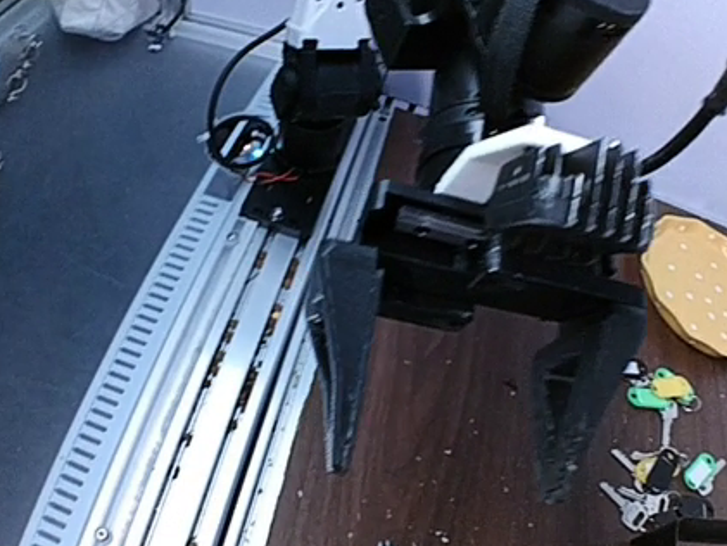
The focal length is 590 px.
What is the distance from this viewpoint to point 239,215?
52.9 cm

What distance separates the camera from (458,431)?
44.9cm

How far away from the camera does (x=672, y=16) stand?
57.3 cm

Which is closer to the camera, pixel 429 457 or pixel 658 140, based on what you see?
pixel 429 457

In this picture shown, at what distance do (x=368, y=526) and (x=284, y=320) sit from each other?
7.02 inches

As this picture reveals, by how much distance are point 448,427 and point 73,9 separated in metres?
0.617

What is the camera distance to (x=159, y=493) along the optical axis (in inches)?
14.68

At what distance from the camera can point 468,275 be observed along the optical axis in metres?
0.219

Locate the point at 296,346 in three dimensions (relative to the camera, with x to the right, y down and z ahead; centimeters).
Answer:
(-5.4, 5.9, 46.7)

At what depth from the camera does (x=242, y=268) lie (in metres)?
0.497

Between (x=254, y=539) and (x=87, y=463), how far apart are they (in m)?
0.130

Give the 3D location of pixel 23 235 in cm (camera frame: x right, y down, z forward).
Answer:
(-30.5, -3.3, 46.5)

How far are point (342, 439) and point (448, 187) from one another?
10.0cm

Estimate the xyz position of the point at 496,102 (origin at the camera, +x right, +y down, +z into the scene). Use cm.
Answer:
(5.4, -7.0, 22.9)

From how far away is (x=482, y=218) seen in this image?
0.696 feet

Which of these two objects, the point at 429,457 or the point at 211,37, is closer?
the point at 429,457

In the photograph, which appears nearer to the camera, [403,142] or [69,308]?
[69,308]

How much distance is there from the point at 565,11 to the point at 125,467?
0.383 m

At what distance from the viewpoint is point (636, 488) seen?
443mm

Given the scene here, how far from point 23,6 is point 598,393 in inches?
33.15

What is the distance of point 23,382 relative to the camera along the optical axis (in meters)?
0.391

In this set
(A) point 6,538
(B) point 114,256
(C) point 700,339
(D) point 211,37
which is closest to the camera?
(A) point 6,538

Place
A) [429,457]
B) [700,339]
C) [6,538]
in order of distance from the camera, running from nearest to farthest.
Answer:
[6,538], [429,457], [700,339]
